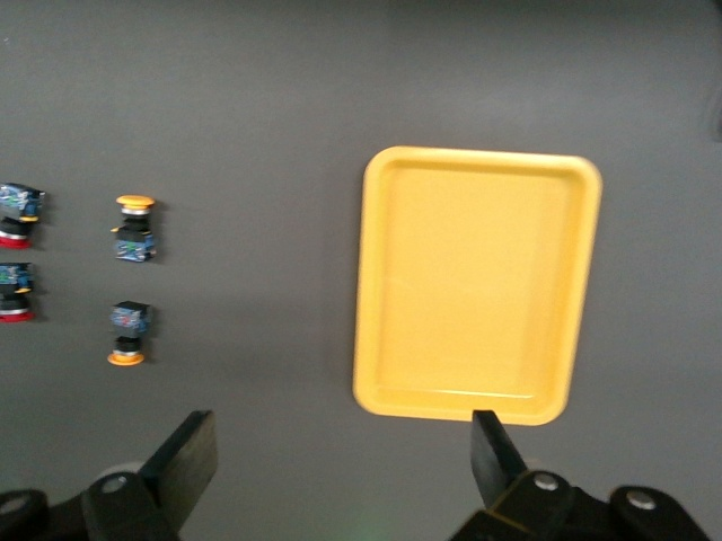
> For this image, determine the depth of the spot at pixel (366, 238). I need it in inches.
20.2
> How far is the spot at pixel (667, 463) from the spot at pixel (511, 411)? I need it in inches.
9.2
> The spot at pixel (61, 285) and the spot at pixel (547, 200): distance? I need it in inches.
25.1
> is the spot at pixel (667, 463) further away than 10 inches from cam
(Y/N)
Y
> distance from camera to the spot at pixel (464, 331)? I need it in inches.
22.0
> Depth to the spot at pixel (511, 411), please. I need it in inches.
22.0
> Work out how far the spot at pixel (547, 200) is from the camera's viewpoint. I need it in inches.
20.4
